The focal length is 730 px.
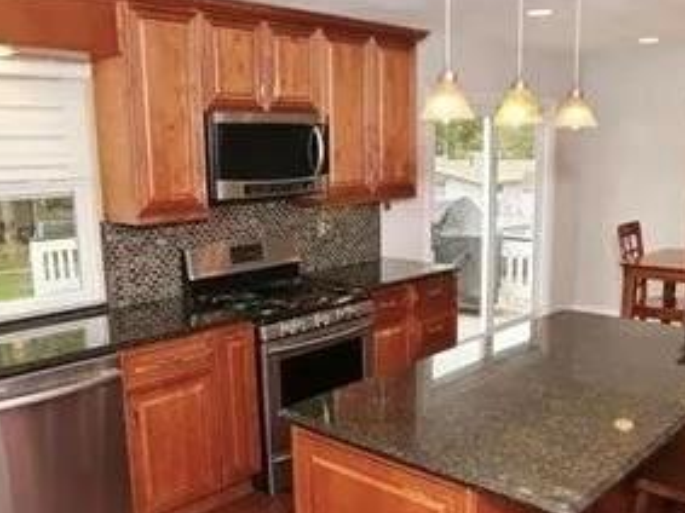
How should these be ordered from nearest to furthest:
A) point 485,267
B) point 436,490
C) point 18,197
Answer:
point 436,490
point 18,197
point 485,267

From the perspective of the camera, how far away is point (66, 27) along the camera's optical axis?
9.41 feet

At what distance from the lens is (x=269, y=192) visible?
3.57 meters

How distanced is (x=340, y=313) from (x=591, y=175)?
3.87 m

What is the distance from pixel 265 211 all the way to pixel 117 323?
3.89 ft

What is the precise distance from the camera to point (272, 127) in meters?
3.58

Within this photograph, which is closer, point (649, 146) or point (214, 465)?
point (214, 465)

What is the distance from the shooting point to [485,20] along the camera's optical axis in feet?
15.0

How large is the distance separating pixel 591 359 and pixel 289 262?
2.04 meters

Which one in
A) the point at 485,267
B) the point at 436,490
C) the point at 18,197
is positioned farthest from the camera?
the point at 485,267

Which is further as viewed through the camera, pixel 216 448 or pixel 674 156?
pixel 674 156

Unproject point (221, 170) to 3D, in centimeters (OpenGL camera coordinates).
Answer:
(-57, 39, -340)

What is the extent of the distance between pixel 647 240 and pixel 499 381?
15.4ft

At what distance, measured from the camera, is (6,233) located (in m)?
3.23

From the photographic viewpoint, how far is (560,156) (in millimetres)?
6512

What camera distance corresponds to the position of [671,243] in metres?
6.24

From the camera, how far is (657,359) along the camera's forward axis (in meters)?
2.47

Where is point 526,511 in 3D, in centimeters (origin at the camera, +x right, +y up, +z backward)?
(48, -67, -189)

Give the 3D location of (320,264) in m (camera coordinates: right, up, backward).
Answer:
(-0.13, -0.06, -4.38)

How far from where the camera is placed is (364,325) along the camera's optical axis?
12.2ft

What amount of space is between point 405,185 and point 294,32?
1.18 meters

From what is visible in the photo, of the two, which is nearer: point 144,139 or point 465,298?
point 144,139

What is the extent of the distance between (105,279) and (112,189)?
0.44m
